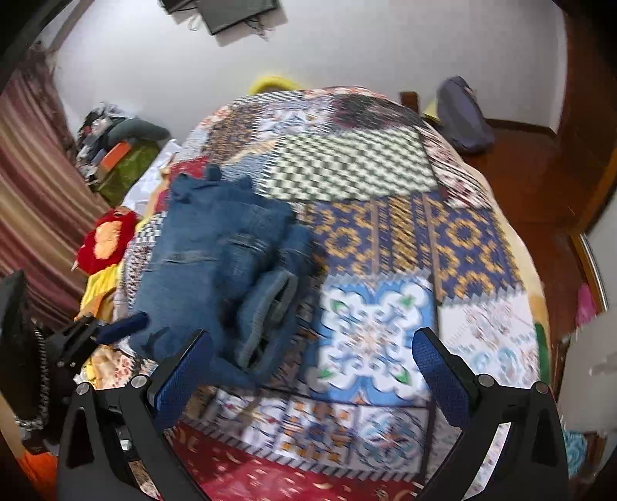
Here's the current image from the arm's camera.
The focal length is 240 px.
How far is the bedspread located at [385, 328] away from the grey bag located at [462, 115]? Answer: Approximately 1354 millimetres.
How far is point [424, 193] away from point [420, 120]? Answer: Approximately 282 millimetres.
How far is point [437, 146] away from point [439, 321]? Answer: Approximately 314 millimetres.
